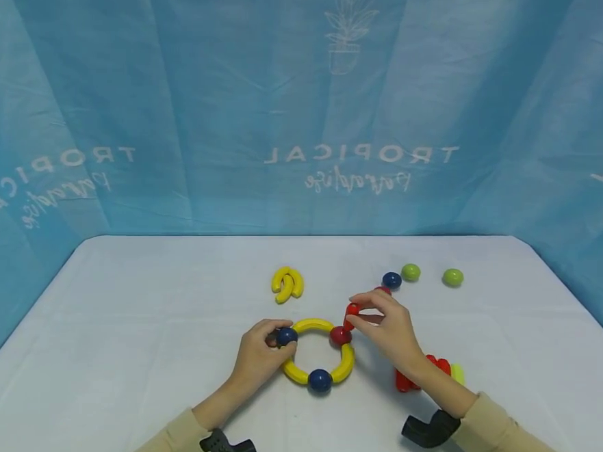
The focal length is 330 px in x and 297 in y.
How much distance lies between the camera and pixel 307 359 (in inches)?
20.94

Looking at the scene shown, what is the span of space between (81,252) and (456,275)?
78.2cm

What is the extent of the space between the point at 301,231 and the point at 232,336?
1.113ft

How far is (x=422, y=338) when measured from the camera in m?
0.563

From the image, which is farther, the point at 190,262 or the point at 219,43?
the point at 190,262

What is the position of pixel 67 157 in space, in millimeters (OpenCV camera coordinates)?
(-452, -149, 605)

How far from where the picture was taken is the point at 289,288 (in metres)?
0.628

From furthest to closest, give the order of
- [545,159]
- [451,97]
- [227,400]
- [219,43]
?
1. [545,159]
2. [451,97]
3. [219,43]
4. [227,400]

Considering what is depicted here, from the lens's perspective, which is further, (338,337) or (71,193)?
(71,193)

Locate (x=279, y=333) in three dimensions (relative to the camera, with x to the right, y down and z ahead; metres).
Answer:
(-0.037, 0.195, 0.540)

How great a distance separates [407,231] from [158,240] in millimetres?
593

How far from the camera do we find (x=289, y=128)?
2.026 ft

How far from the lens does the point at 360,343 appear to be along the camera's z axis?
559 mm

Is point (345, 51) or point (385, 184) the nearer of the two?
point (345, 51)

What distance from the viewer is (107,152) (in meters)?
0.614

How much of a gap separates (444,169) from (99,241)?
0.771 metres

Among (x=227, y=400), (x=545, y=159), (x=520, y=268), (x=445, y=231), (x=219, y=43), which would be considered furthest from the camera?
(x=445, y=231)

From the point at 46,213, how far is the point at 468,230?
2.975ft

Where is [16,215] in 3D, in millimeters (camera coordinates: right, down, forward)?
(-468, -19, 511)

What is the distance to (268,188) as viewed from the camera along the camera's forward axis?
2.279 feet

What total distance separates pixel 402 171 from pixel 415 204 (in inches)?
4.59

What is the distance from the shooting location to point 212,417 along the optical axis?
40.8 cm

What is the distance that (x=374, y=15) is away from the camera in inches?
20.02
